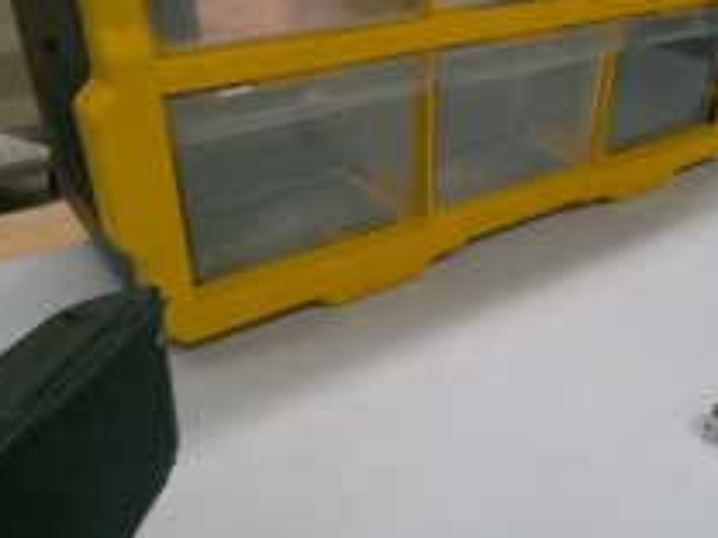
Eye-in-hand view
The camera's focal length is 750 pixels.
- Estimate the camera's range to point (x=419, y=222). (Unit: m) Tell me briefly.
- From where the picture was taken, point (x=419, y=222) is about 0.363 m away.
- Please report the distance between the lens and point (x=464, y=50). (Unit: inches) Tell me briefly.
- Point (x=464, y=50) is at a depth of 13.0 in.
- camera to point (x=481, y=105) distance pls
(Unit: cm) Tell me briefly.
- Seen from the camera, point (x=481, y=105) lies at a depth of 35.9 cm.
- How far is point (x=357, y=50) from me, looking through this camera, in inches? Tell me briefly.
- The z-distance from the camera to point (x=357, y=50) is 11.8 in.
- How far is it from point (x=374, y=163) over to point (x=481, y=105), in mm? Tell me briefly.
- Taking depth into account, point (x=374, y=163) and point (x=481, y=105) are 63 mm apart.
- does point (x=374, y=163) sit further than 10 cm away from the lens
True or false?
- true
